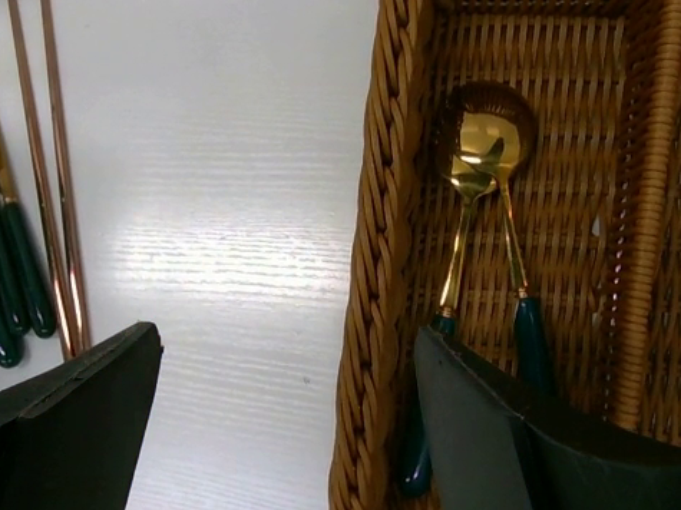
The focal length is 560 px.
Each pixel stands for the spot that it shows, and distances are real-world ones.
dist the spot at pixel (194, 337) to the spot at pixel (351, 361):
4.4 inches
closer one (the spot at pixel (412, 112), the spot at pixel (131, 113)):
The spot at pixel (412, 112)
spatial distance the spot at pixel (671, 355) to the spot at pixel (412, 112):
6.0 inches
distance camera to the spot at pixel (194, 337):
11.6 inches
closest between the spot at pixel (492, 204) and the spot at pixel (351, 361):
The spot at pixel (351, 361)
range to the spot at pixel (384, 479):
9.8 inches
